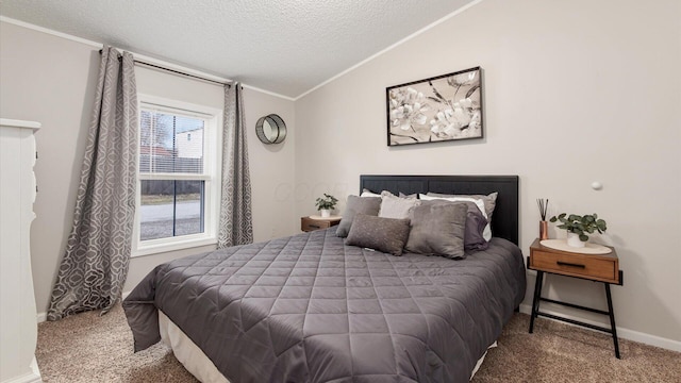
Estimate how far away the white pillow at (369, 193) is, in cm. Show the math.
Edge pixels: (359, 195), (381, 195)
Real span ≈ 22.7 cm
Span in pixels = 381 − 359 = 22 px
Focal length ≈ 300 px
Distance = focal length × real span ÷ span in pixels = 300 × 22.7 ÷ 22 = 309.5 cm
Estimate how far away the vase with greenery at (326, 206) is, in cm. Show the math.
Edge pixels: (325, 192), (325, 218)
Real span ≈ 31.0 cm
Span in pixels = 218 − 192 = 26 px
Distance = focal length × real span ÷ span in pixels = 300 × 31.0 ÷ 26 = 357.7 cm
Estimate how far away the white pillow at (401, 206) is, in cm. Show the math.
Edge pixels: (380, 197), (419, 202)
Real span ≈ 33.0 cm
Span in pixels = √((419 − 380)² + (202 − 197)²) = 39 px
Distance = focal length × real span ÷ span in pixels = 300 × 33.0 ÷ 39 = 253.8 cm
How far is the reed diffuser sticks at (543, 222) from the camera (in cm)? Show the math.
Edge pixels: (542, 198), (542, 240)
Real span ≈ 33.4 cm
Span in pixels = 240 − 198 = 42 px
Distance = focal length × real span ÷ span in pixels = 300 × 33.4 ÷ 42 = 238.6 cm
